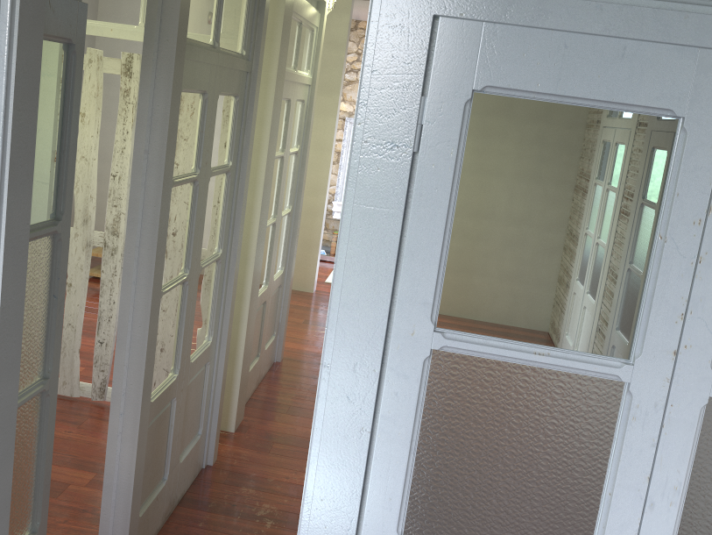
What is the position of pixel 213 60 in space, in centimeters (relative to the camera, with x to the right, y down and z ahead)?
(-59, -85, 313)

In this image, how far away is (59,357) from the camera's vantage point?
2.11 meters

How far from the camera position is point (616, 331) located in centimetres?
144

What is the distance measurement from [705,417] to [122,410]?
2086 mm

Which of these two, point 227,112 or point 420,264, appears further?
point 227,112

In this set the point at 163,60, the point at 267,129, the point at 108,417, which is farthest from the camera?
the point at 108,417

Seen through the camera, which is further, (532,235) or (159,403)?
(159,403)

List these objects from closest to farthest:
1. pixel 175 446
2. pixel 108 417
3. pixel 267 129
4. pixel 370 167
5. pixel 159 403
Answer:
1. pixel 370 167
2. pixel 159 403
3. pixel 175 446
4. pixel 267 129
5. pixel 108 417

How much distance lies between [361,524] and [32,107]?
1.08 m

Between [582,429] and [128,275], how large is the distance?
181cm

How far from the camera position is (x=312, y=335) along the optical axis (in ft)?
22.0

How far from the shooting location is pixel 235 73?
3.52 m

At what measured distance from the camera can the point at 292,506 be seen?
12.9 ft

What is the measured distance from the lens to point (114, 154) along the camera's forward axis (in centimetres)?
442

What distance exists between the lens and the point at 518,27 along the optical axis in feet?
4.39

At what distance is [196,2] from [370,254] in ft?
17.9

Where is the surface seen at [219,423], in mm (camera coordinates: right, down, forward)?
(-736, 835, 4199)

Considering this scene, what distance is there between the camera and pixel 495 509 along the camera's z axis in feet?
5.03

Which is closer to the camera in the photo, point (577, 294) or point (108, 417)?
point (577, 294)

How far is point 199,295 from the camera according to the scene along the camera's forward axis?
7.42m

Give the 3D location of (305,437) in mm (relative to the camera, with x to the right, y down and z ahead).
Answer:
(-307, 1017, 4718)

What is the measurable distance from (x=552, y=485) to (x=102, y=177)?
7415 millimetres

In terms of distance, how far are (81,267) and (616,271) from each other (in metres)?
3.80
